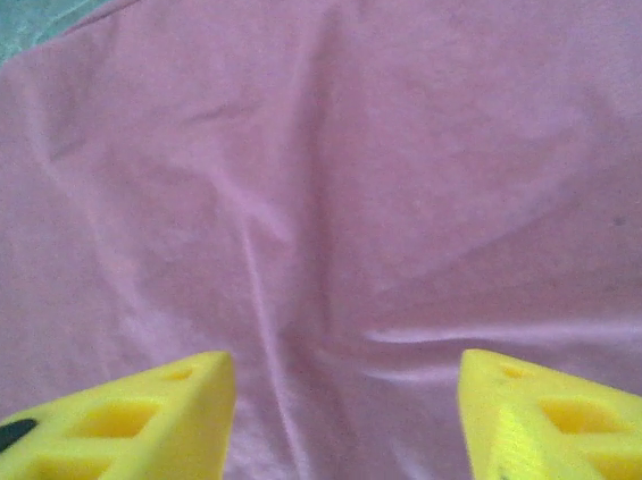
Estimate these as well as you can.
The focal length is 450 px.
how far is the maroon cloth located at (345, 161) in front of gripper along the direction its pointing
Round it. 14 cm
